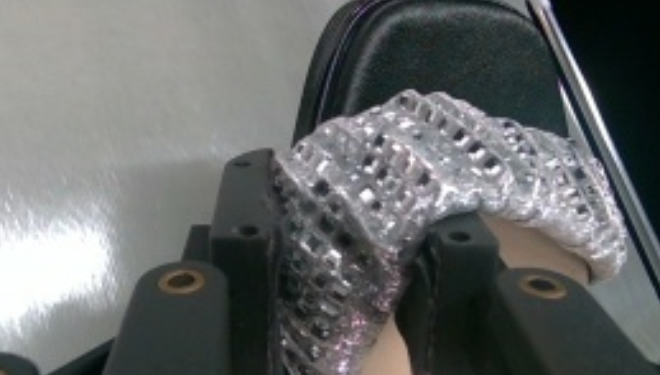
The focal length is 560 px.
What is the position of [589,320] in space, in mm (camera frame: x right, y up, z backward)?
(32, -16, -69)

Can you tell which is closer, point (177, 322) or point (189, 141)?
point (177, 322)

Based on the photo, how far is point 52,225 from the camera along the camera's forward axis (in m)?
0.125

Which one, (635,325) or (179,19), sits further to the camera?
(635,325)

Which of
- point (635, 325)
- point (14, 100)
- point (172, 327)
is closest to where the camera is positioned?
point (172, 327)

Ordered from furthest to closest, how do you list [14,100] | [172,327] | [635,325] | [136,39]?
[635,325]
[136,39]
[14,100]
[172,327]

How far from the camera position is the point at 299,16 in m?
0.219

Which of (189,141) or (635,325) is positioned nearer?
(189,141)

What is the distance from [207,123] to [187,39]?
29 millimetres

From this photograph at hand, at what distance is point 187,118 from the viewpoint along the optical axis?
0.537ft

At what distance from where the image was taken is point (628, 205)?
40.2 cm

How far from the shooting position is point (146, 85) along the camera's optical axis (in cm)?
15.8

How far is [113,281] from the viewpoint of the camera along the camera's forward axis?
5.13 inches

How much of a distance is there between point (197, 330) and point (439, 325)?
0.037 metres

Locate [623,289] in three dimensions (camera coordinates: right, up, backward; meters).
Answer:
(0.184, -0.065, -0.358)

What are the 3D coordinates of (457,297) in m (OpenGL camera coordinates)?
(0.018, -0.016, -0.081)

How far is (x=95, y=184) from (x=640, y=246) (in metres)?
0.384

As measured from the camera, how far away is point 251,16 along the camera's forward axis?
0.199 meters

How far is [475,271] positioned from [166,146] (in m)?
0.103

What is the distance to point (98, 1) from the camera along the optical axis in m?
0.157

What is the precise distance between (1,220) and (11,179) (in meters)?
0.010

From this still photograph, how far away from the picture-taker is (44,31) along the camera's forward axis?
0.142 meters

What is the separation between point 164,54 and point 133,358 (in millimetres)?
126
